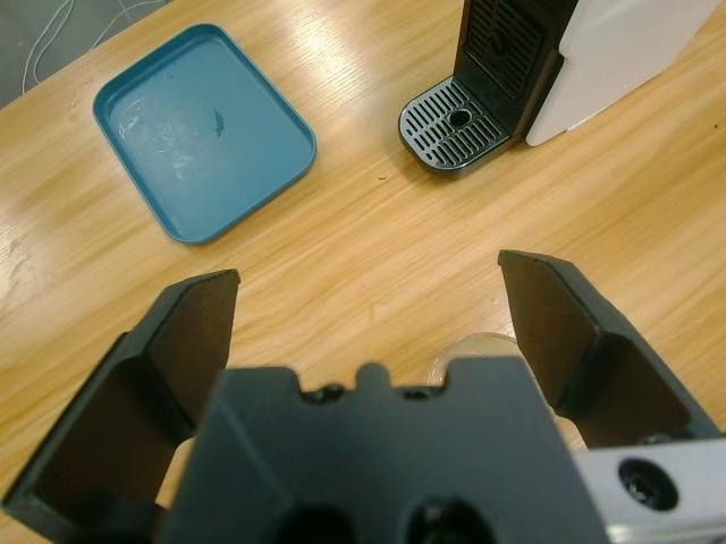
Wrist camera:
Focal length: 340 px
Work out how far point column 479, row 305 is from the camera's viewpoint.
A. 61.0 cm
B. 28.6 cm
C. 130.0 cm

B.

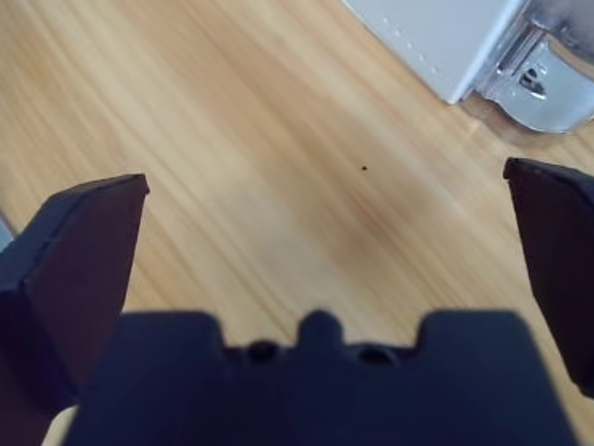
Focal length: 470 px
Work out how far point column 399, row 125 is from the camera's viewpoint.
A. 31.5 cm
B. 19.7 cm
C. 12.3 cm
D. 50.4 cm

A.

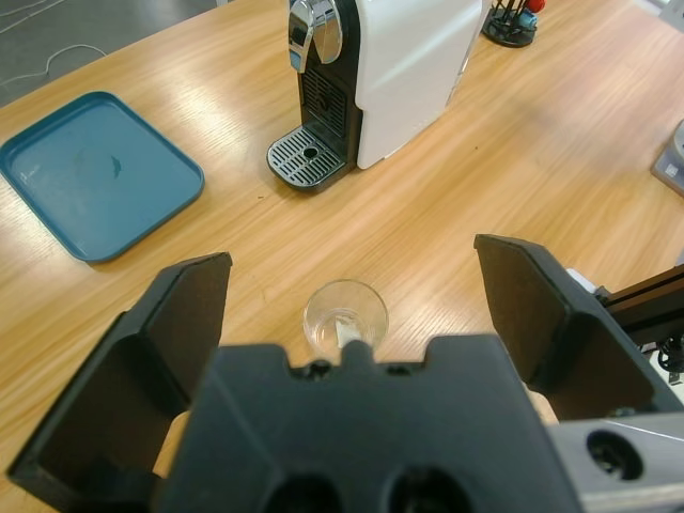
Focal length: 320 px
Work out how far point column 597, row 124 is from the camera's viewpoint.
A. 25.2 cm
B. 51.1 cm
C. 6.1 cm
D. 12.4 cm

B.

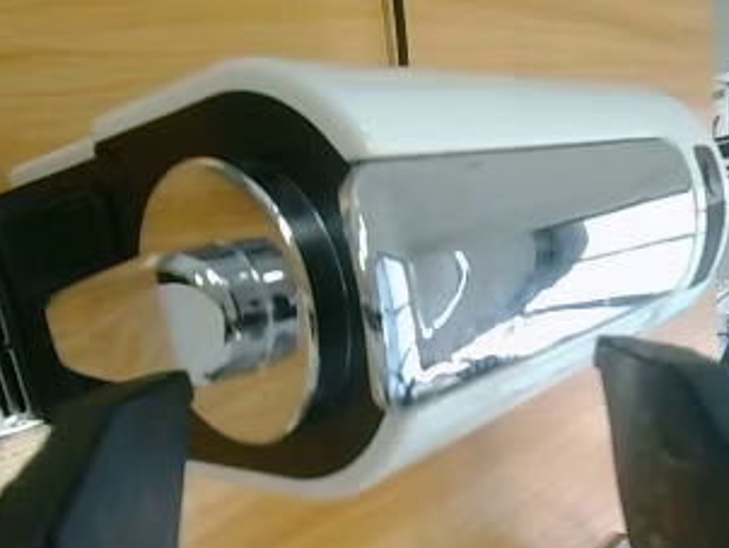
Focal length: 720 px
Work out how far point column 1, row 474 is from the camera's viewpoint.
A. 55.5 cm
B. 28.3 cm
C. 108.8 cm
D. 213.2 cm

B.

